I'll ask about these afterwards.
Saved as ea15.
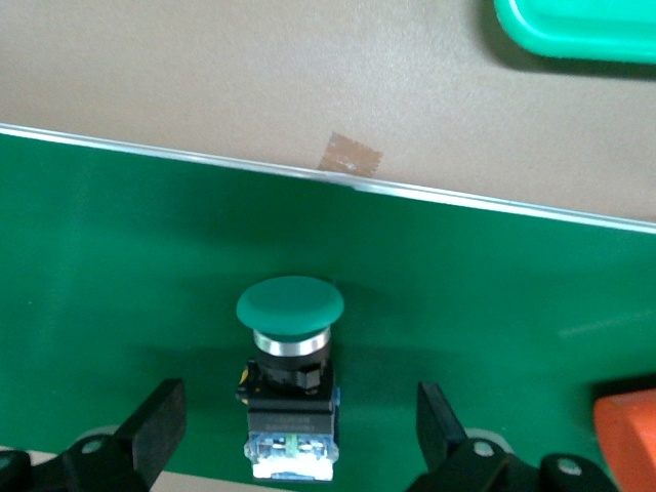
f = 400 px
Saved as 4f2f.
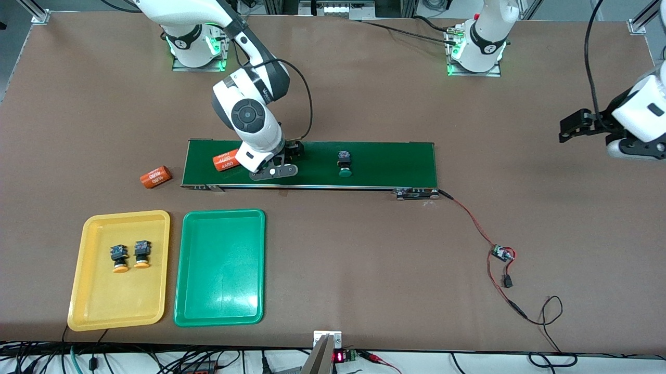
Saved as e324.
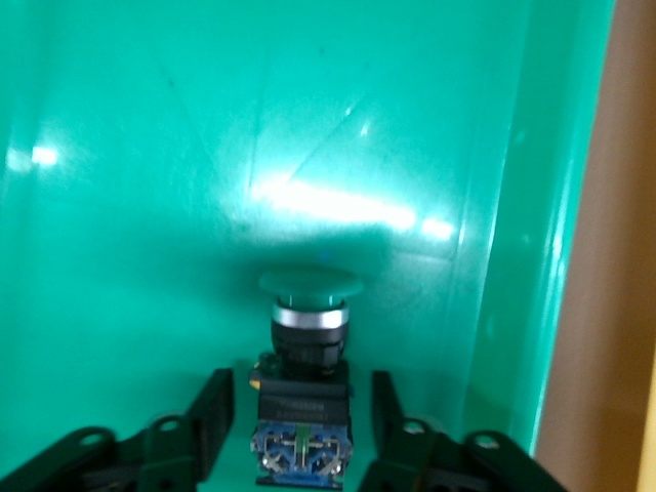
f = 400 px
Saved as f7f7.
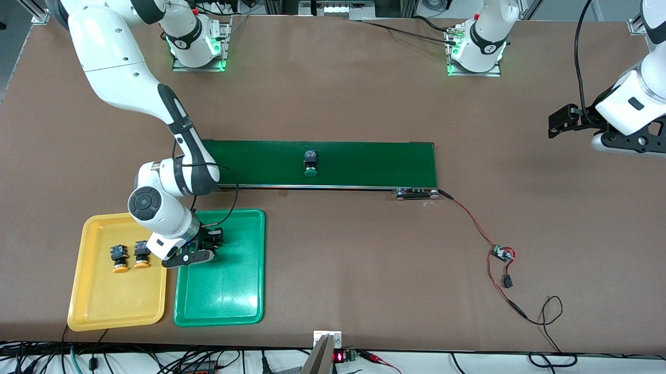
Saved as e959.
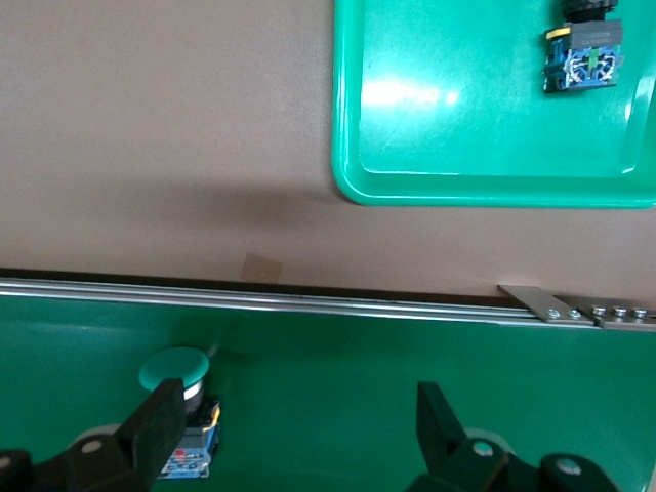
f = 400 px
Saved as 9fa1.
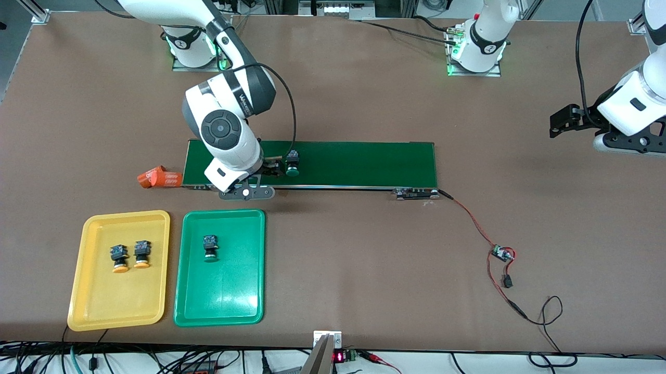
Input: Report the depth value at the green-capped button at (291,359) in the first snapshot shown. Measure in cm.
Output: about 14.2 cm
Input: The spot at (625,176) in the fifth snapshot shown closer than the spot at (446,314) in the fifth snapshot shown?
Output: no
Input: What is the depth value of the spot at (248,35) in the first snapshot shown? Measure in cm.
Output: about 19.8 cm
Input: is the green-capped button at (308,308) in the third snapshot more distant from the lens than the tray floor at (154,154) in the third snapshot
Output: no
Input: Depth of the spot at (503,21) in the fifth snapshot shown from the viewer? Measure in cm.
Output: about 27.3 cm
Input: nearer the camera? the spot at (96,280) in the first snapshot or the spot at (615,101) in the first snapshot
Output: the spot at (96,280) in the first snapshot
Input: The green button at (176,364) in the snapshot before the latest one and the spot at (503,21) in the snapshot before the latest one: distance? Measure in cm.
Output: about 31.7 cm
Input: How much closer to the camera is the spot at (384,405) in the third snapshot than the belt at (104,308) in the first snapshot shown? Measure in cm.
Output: 3.5 cm
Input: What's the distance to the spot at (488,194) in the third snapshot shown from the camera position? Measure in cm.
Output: about 16.7 cm
